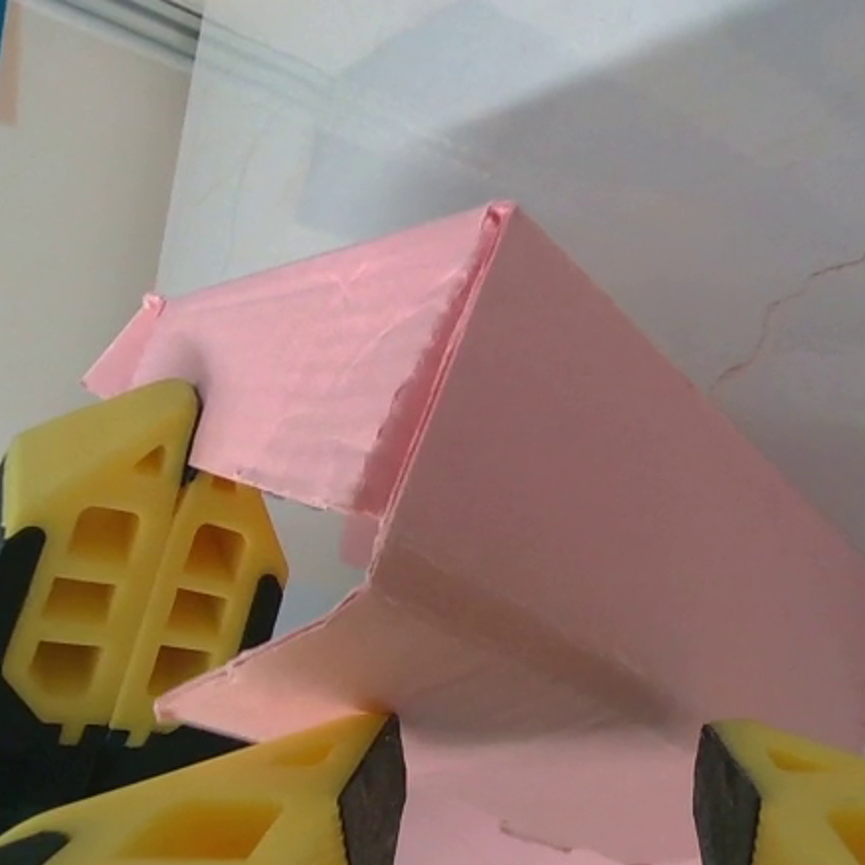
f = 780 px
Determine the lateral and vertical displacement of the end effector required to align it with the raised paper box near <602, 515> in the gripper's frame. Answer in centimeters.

right by 0.6 cm and up by 2.7 cm

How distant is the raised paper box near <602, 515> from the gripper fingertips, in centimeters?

3.0 cm

